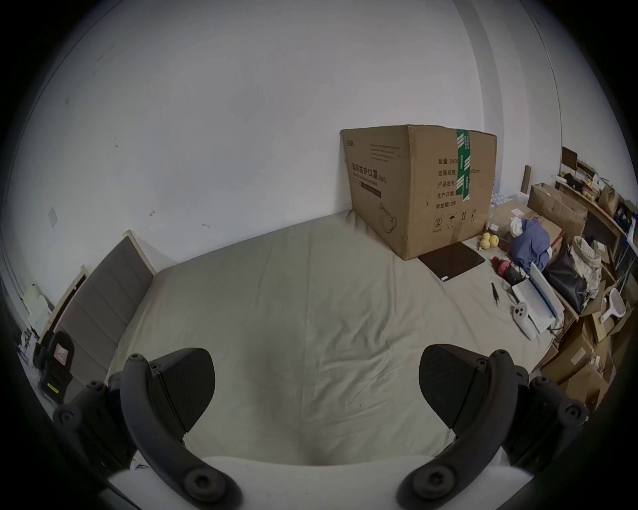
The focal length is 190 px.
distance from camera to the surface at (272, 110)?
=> Estimated at 78 centimeters.
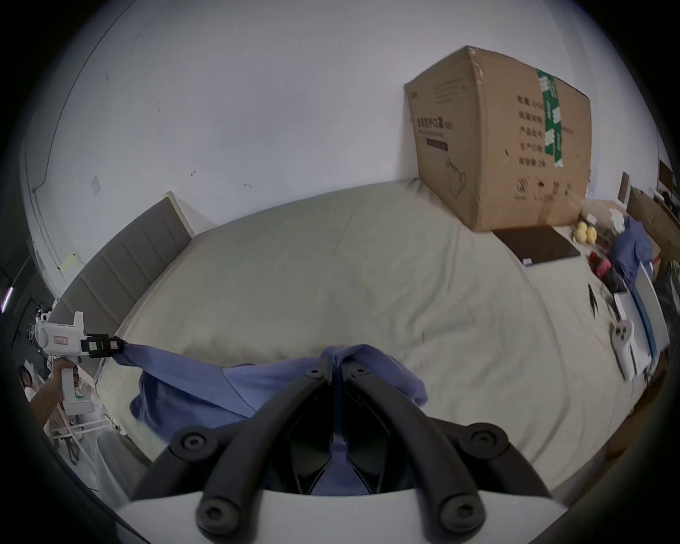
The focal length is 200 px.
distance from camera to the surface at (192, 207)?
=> Estimated at 116 centimeters.
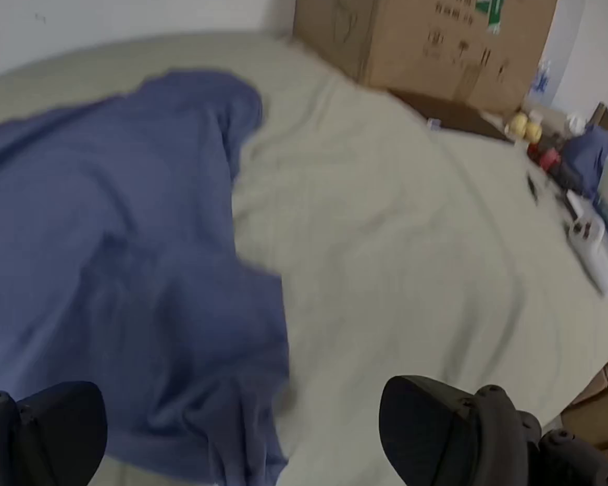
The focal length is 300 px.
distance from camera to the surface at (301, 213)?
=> Estimated at 26 centimeters.
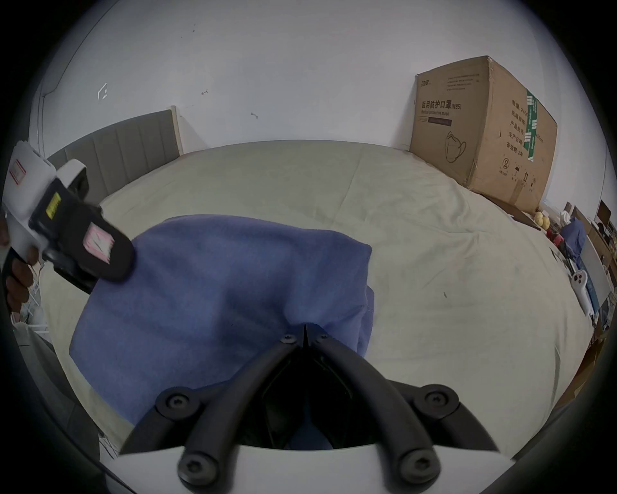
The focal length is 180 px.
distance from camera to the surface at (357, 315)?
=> Estimated at 12 centimeters.
